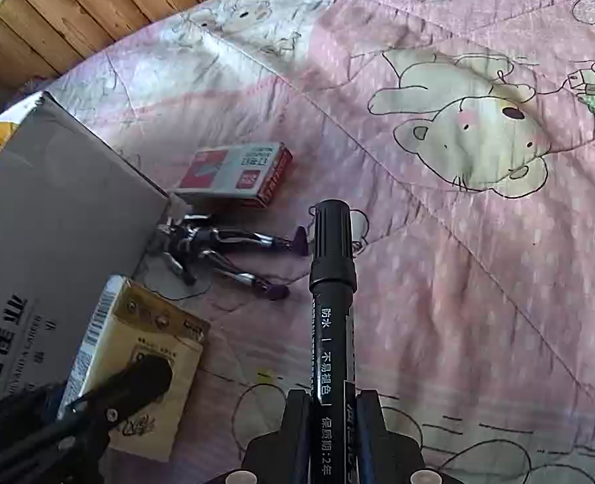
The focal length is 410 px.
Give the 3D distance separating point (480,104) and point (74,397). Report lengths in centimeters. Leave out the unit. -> 24.4
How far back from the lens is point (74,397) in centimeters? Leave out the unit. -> 14.6
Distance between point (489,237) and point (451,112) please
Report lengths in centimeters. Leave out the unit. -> 8.0
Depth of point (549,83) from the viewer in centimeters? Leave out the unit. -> 18.7
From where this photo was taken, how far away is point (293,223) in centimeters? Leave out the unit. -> 21.3
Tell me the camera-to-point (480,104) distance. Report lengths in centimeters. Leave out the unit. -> 19.7
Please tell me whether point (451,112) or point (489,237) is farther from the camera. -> point (451,112)
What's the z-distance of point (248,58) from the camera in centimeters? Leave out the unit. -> 32.3
